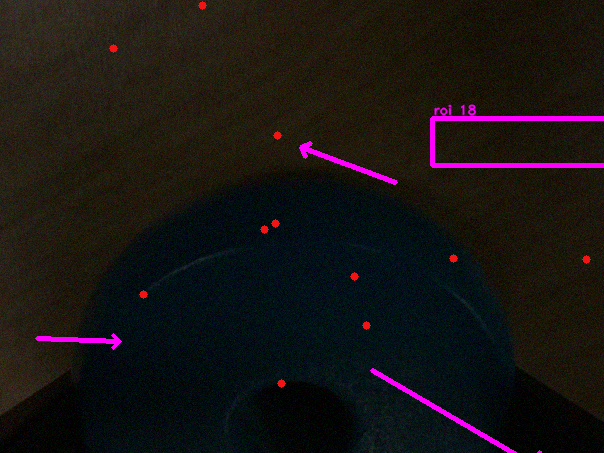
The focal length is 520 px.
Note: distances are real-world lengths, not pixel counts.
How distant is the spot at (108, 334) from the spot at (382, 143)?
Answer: About 4.7 centimeters apart.
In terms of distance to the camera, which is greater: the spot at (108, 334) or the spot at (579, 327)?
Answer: I think the spot at (579, 327).
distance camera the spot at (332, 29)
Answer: It's 6.9 centimeters away.
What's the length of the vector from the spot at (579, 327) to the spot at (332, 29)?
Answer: About 6.9 centimeters.
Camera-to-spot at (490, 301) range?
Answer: The camera is 7.2 centimeters from the spot at (490, 301).
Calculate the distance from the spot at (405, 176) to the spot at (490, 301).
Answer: Around 2.2 centimeters.
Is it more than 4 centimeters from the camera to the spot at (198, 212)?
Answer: yes
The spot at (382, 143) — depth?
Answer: Somewhere near 7.6 centimeters.
